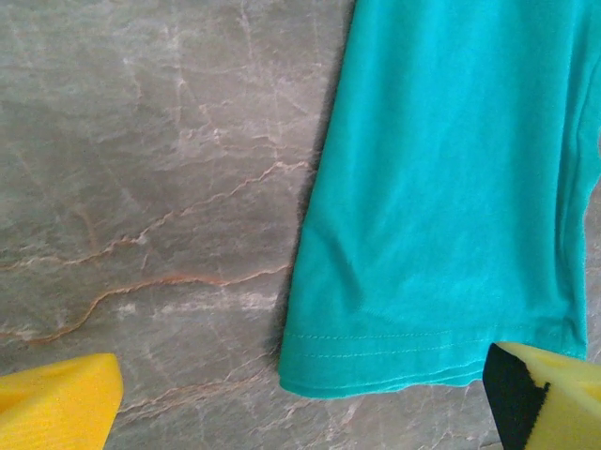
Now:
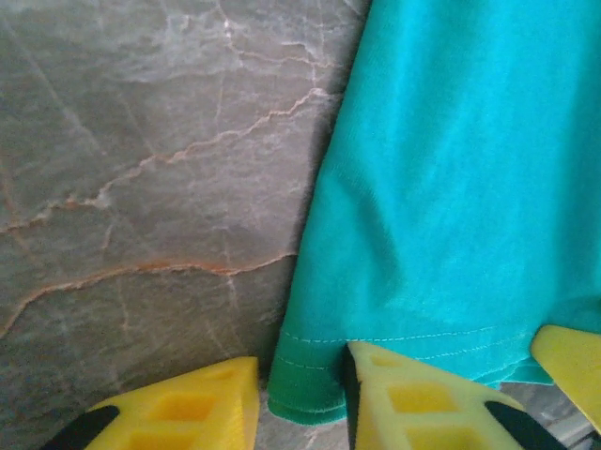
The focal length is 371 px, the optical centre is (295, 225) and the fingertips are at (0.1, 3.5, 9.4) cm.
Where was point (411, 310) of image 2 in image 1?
[376, 317]
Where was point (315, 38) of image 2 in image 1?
[275, 131]
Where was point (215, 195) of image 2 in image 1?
[211, 234]
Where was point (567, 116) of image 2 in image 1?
[504, 169]
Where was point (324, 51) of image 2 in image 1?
[282, 138]
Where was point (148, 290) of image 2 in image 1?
[169, 294]
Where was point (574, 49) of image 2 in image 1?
[501, 120]
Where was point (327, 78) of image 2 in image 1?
[285, 155]
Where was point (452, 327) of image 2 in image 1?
[413, 330]
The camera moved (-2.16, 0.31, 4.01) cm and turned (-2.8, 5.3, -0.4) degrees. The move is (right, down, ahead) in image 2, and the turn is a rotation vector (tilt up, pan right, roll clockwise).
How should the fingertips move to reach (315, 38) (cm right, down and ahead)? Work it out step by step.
In image 1: (275, 131)
Lens distortion: small
Corrected for the turn = (275, 131) rotated by (2.8, -5.3, 0.4) degrees = (241, 110)
Shift in x = 241 - 315 = -74 px
Pixels from centre = 241 - 295 = -54 px
Depth = (focal length * move right - pixels from centre * move ahead) / shift = (371 * (-2.16) - (-54) * 4.01) / (-74) = (-801.36 - (-216.54)) / (-74) = -584.82 / (-74) = 7.9 cm
Right of the camera = (x - centre x) * depth / focal length = (315 - 295) * 7.9 / 371 = 0.4 cm
Down from the camera = (y - centre y) * depth / focal length = (38 - 225) * 7.9 / 371 = -4.0 cm
Offset = (right, down, depth) - fingertips = (0.4, -4.0, 7.9) - (0.1, 3.5, 9.4) = (0.3, -7.5, -1.5) cm
Between the fingers? no
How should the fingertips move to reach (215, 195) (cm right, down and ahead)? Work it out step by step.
In image 1: (211, 234)
Lens distortion: small
Corrected for the turn = (211, 234) rotated by (2.8, -5.3, 0.4) degrees = (174, 215)
Shift in x = 174 - 215 = -41 px
Pixels from centre = 174 - 295 = -121 px
Depth = (focal length * move right - pixels from centre * move ahead) / shift = (371 * (-2.16) - (-121) * 4.01) / (-41) = (-801.36 - (-485.21)) / (-41) = -316.15 / (-41) = 7.7 cm
Right of the camera = (x - centre x) * depth / focal length = (215 - 295) * 7.7 / 371 = -1.7 cm
Down from the camera = (y - centre y) * depth / focal length = (195 - 225) * 7.7 / 371 = -0.6 cm
Offset = (right, down, depth) - fingertips = (-1.7, -0.6, 7.7) - (0.1, 3.5, 9.4) = (-1.8, -4.1, -1.7) cm
Between the fingers? no
